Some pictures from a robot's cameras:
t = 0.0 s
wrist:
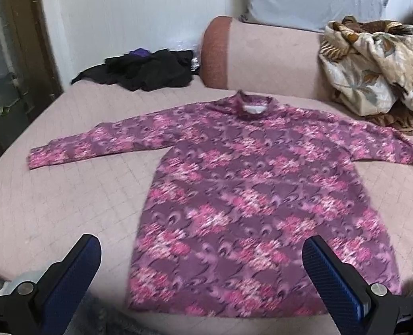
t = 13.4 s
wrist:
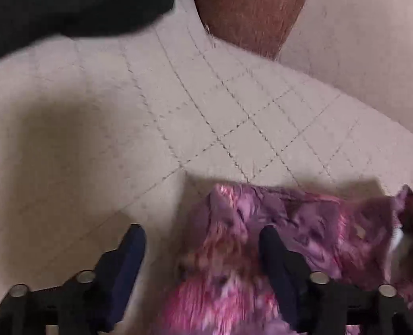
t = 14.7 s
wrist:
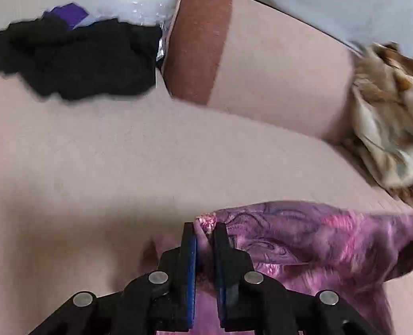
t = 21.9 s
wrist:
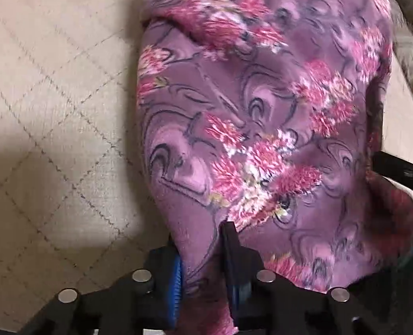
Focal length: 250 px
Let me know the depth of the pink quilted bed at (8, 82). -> 115 mm
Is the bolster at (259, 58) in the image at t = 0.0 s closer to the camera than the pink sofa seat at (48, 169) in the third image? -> no
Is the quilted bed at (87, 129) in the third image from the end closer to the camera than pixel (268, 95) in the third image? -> yes
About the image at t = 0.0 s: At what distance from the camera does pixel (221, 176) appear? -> 439 mm
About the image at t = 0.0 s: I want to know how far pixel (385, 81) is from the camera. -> 570 mm
